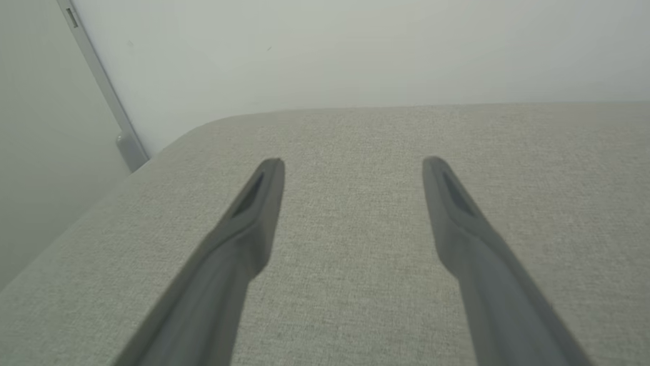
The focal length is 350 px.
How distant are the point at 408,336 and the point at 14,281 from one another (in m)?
0.36

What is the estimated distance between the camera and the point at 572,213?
0.24m

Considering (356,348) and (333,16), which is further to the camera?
(333,16)

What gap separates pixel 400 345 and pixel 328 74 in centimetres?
54.6

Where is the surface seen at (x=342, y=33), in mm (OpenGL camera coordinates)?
(29, 265, -599)

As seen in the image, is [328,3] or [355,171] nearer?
[355,171]

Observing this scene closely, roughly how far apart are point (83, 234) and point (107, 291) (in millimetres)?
114

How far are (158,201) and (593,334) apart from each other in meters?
0.37

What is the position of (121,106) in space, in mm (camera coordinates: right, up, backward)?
(-476, 181, -849)

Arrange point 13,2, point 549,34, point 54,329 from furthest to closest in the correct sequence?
point 13,2, point 549,34, point 54,329

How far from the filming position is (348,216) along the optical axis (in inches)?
11.23

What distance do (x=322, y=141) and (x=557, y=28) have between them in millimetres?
431

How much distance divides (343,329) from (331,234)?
0.08 metres

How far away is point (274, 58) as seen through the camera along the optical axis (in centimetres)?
66.7

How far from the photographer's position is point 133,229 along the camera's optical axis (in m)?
0.34

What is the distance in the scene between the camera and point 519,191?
265 millimetres

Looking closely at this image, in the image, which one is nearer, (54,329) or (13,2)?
(54,329)

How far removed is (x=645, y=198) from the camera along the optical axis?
0.23m

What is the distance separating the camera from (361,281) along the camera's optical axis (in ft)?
0.77

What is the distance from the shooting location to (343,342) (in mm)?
208

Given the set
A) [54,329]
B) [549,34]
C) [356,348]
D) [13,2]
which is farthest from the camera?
[13,2]

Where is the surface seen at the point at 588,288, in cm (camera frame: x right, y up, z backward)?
(15.5, -6.3, -19.4)

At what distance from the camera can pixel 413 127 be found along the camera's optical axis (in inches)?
15.35
